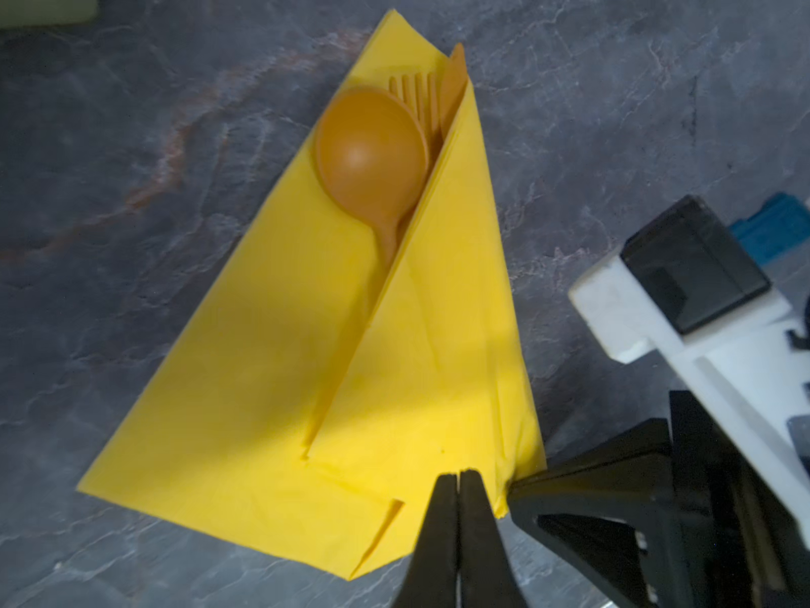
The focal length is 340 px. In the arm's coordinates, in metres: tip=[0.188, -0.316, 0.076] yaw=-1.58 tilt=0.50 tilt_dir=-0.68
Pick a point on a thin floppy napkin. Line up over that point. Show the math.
Thin floppy napkin: at (339, 383)
Where the gripper would land: (405, 415)
Error right in the picture ≈ -0.026 m
Error up in the picture ≈ 0.016 m
Picture right, in the arm's axes = (cos(yaw), sin(yaw)) = (cos(-1.58), sin(-1.58)) = (-0.009, -1.000)
Picture up, in the arm's axes = (-sin(yaw), cos(yaw)) = (1.000, -0.009)
Move = error right × picture right + error up × picture up = -0.026 × (-0.009, -1.000) + 0.016 × (1.000, -0.009) = (0.016, 0.026) m
Goal = tip + move = (0.188, -0.316) + (0.016, 0.026) = (0.204, -0.290) m
Distance to move = √(0.016² + 0.026²) = 0.031 m
Lined up before the move (within 0.02 m)? 0.031 ≥ 0.02, so no
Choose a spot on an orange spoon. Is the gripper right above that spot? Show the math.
Orange spoon: at (369, 140)
Where the gripper would land: (405, 415)
Error right in the picture ≈ -0.014 m
Error up in the picture ≈ 0.103 m
Picture right, in the arm's axes = (cos(yaw), sin(yaw)) = (cos(-1.58), sin(-1.58)) = (-0.009, -1.000)
Picture up, in the arm's axes = (-sin(yaw), cos(yaw)) = (1.000, -0.009)
Move = error right × picture right + error up × picture up = -0.014 × (-0.009, -1.000) + 0.103 × (1.000, -0.009) = (0.103, 0.013) m
Goal = tip + move = (0.188, -0.316) + (0.103, 0.013) = (0.291, -0.303) m
Distance to move = √(0.103² + 0.013²) = 0.104 m
Lined up (within 0.02 m)? 0.104 ≥ 0.02, so no
